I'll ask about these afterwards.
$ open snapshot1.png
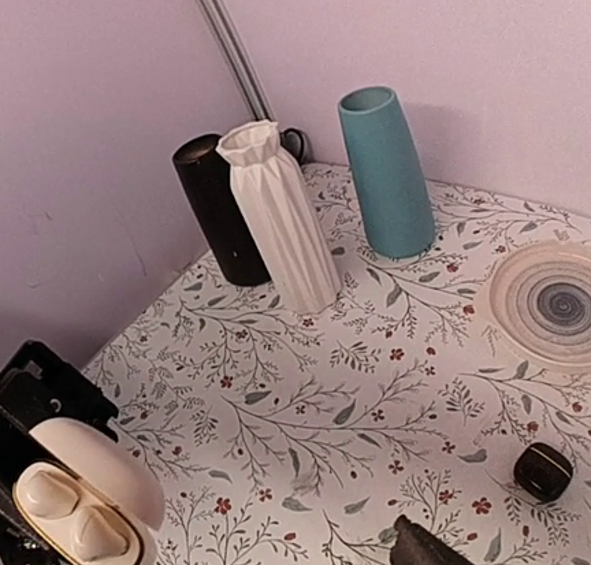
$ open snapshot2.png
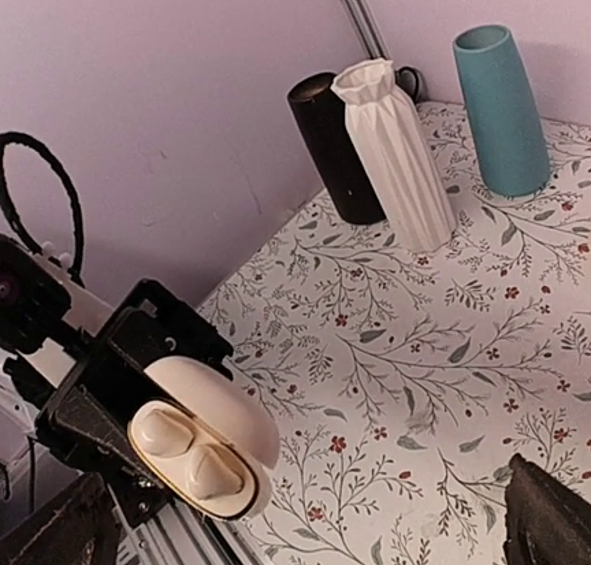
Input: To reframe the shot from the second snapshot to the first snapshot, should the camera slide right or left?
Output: right
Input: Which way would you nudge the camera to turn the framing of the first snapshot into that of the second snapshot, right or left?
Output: left
